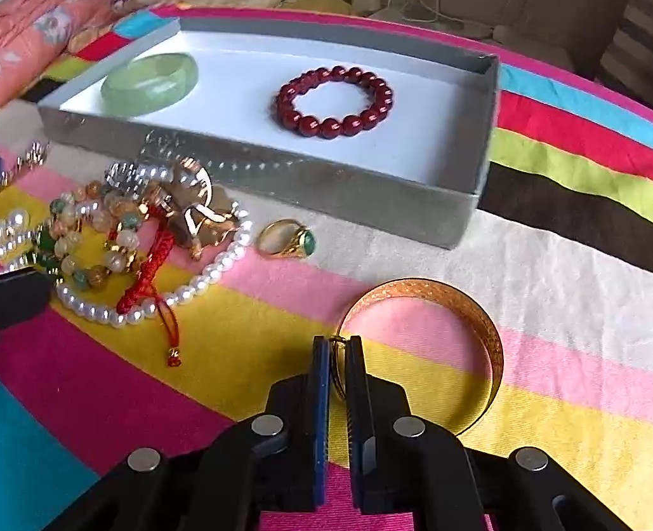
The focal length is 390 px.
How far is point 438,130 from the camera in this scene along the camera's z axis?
0.217 m

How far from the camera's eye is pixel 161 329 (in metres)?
0.140

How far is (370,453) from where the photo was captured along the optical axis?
0.233 ft

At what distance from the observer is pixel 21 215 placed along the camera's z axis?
0.561ft

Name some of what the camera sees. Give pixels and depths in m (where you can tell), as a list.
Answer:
- green stone (290, 237): 0.166 m
- grey tray (364, 196): 0.157 m
- gold bangle (491, 342)
- red cord (155, 267)

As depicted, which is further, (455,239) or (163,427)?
(455,239)

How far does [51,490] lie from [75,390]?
0.042 metres

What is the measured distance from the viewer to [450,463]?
63 millimetres

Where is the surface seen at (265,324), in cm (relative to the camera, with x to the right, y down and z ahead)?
(-2.2, 2.2, 14.2)

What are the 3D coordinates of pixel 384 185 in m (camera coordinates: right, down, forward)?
(0.022, -0.031, 0.148)

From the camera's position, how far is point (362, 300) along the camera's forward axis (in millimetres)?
144

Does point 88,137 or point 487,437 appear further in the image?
point 88,137

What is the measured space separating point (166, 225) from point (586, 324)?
0.189m

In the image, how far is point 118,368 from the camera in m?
0.130

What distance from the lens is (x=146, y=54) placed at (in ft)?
0.942

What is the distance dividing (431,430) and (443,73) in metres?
0.260

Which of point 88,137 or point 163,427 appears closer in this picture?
point 163,427

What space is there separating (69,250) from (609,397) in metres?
0.240
